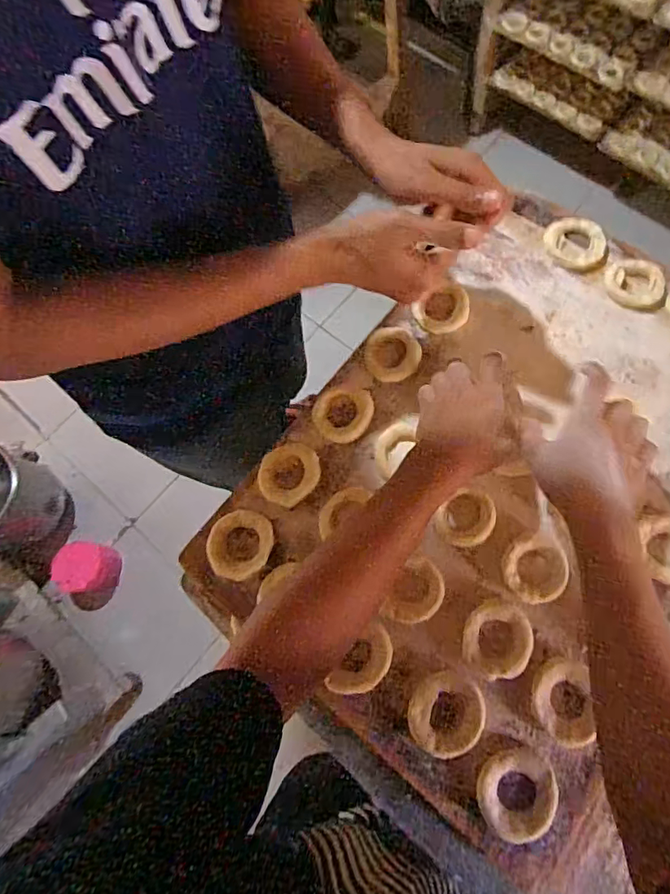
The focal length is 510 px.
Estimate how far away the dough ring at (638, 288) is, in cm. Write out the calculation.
Edge pixels: (604, 285), (666, 285)
Actual size ≈ 7.2 cm
Size in pixels = 666 − 604 = 62 px
Depth = focal length × actual size / size in pixels = 510 × 7.2 / 62 = 59.2 cm
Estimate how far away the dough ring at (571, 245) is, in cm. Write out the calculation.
Edge pixels: (543, 244), (608, 244)
Actual size ≈ 7.8 cm
Size in pixels = 608 − 543 = 65 px
Depth = focal length × actual size / size in pixels = 510 × 7.8 / 65 = 61.2 cm
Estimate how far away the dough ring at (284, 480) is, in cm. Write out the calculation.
Edge pixels: (288, 443), (288, 509)
Actual size ≈ 7.0 cm
Size in pixels = 509 − 443 = 66 px
Depth = focal length × actual size / size in pixels = 510 × 7.0 / 66 = 54.1 cm
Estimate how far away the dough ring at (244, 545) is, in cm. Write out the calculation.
Edge pixels: (240, 509), (240, 582)
Actual size ≈ 7.3 cm
Size in pixels = 582 − 509 = 73 px
Depth = focal length × actual size / size in pixels = 510 × 7.3 / 73 = 51.0 cm
